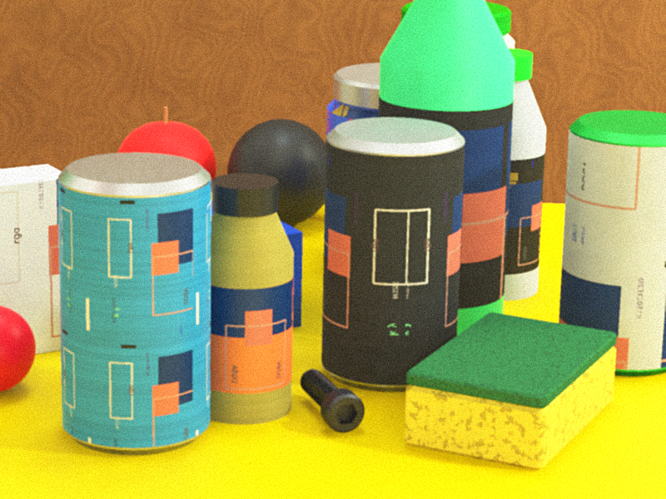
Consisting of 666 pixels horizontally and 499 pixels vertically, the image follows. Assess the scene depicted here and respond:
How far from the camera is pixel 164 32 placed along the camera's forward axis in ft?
4.991

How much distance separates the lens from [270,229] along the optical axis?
872mm

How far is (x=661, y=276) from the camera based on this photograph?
0.943 meters

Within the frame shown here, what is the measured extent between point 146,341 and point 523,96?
0.315 metres

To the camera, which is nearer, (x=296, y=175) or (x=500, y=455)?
(x=500, y=455)

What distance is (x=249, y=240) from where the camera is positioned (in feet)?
2.843

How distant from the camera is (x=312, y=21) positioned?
4.966ft

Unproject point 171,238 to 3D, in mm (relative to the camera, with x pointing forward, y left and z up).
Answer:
(822, 68, 5)

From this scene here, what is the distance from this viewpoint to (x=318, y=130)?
60.52 inches

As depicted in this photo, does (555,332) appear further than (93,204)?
Yes

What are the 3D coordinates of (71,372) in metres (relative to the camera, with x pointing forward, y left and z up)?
(0.846, 0.114, -0.053)

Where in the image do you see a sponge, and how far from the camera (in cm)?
[509, 390], 83.6 cm

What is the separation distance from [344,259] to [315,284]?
0.180 metres

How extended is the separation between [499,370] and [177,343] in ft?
0.470

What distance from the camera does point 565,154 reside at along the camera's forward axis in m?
1.534

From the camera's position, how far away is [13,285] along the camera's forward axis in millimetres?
955

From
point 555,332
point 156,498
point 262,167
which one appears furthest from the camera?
point 262,167

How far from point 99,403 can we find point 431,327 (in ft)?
0.567
